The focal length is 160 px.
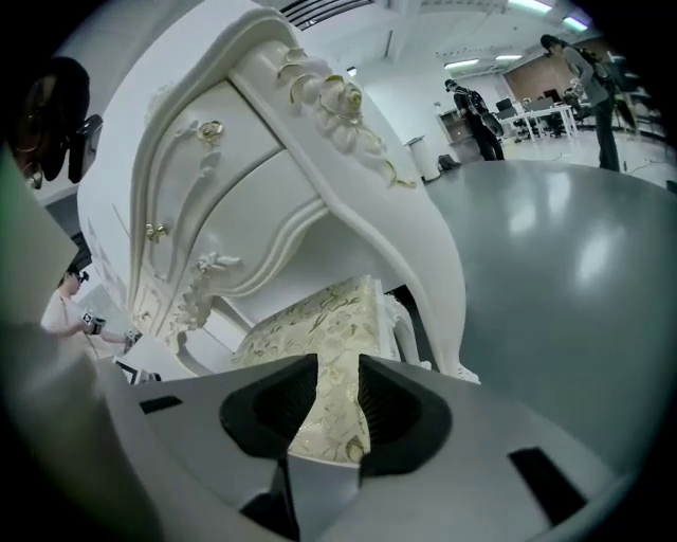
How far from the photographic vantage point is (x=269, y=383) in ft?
0.193

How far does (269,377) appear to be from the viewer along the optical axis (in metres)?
0.063

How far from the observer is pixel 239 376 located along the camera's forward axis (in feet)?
0.193

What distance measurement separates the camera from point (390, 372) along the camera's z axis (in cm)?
7.2

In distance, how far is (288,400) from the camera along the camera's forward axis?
71mm
